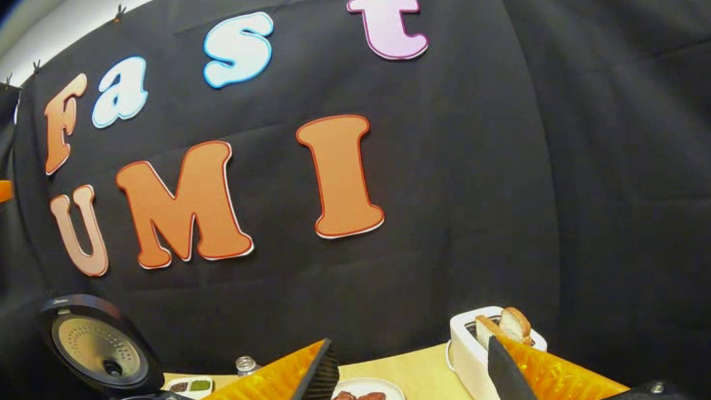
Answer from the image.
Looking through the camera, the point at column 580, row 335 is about 64.2 cm away.
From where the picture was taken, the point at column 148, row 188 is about 66.2 cm away.
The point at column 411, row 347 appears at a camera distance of 76.3 cm.
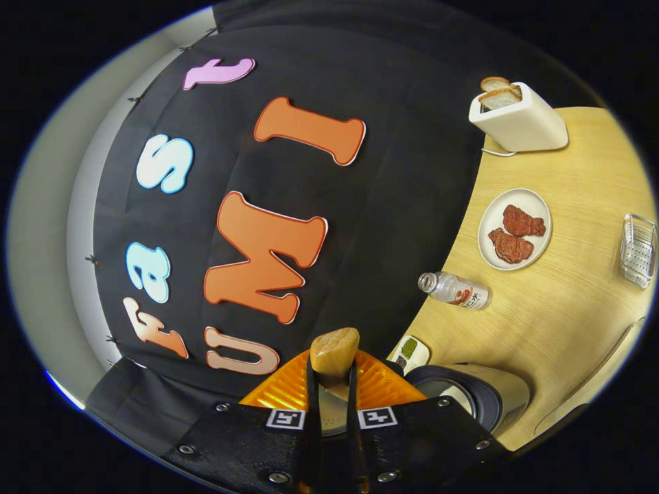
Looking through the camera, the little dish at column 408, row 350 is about 60.3 cm away.
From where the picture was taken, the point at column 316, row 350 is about 10.8 cm away.
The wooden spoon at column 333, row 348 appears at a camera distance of 10.5 cm.
